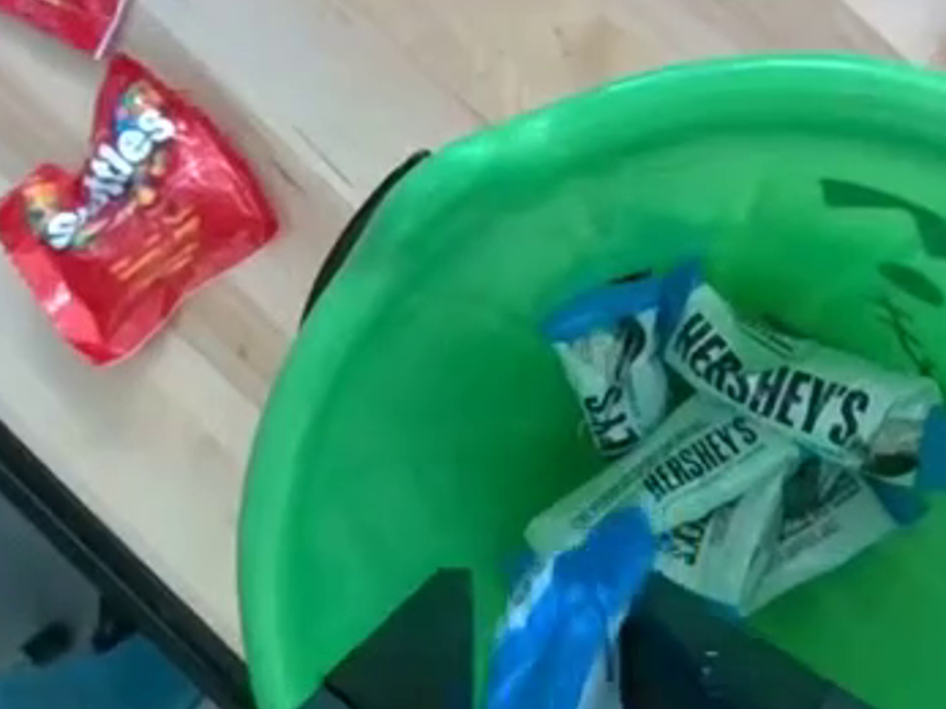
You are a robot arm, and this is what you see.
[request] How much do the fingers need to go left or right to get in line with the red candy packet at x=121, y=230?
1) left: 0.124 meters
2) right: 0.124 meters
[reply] 1) left: 0.124 meters
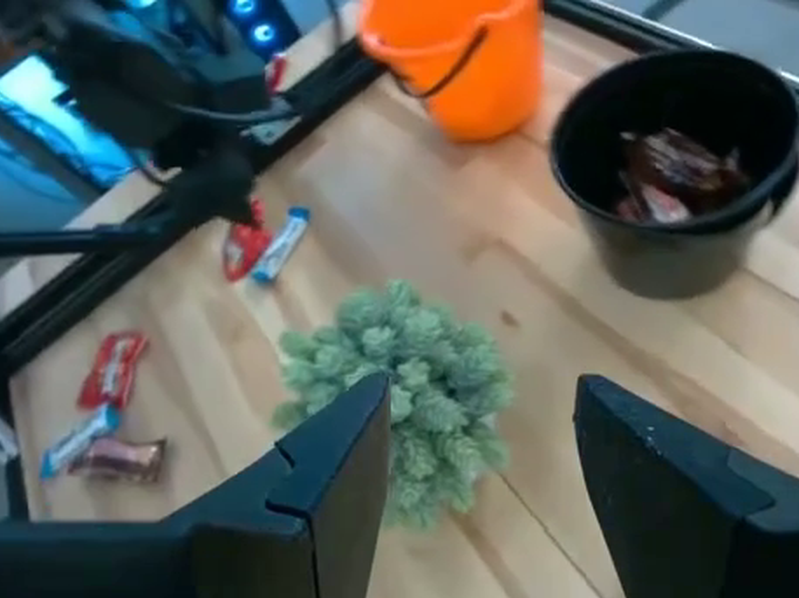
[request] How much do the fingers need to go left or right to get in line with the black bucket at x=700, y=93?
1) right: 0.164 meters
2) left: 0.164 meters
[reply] 1) right: 0.164 meters
